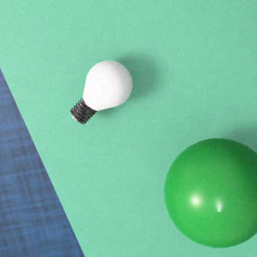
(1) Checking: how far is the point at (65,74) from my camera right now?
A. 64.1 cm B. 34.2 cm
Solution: B.
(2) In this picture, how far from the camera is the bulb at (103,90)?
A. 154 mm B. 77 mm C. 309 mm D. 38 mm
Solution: C.
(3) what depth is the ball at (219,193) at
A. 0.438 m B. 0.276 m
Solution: B.
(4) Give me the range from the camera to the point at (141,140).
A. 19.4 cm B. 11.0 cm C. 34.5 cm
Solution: C.
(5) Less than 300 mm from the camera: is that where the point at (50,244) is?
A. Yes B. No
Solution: B.
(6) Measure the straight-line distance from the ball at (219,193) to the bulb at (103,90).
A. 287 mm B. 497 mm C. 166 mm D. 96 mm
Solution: D.
